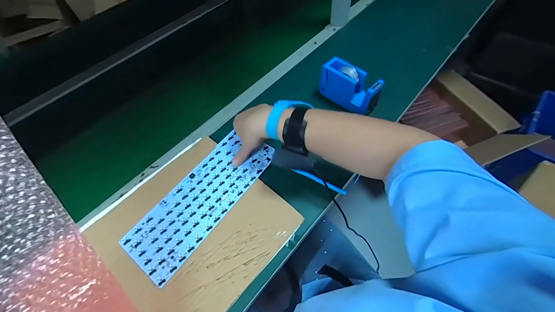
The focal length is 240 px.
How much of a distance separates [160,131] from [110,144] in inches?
6.30

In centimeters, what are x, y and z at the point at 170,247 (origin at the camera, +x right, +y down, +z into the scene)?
(-18.2, 15.5, 40.8)

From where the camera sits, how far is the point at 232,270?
385 millimetres

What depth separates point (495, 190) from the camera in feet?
0.766

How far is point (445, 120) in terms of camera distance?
119.2 centimetres

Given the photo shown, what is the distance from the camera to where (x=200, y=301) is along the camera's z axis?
14.17 inches

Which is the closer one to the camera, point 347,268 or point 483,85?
point 347,268

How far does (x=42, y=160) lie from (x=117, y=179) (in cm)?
19.1

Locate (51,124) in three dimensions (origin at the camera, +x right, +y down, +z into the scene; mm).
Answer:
(-632, -88, 672)

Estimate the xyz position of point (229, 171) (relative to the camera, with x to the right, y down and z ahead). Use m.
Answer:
(-0.097, 0.031, 0.483)

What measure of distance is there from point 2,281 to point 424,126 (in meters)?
1.510

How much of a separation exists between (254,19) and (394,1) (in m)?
0.545

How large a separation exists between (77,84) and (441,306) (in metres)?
0.974

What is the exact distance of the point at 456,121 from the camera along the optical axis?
1168 mm

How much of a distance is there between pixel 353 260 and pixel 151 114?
2.628 feet

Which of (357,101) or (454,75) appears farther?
(454,75)

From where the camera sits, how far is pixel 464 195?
23.5 centimetres

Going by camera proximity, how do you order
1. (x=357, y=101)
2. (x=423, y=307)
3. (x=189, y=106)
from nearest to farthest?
1. (x=423, y=307)
2. (x=357, y=101)
3. (x=189, y=106)

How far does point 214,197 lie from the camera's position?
454 millimetres

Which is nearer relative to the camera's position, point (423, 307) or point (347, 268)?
point (423, 307)

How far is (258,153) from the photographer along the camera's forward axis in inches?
19.79

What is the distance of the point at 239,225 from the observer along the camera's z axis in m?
0.423

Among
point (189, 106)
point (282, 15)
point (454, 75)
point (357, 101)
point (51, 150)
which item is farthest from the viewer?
point (454, 75)
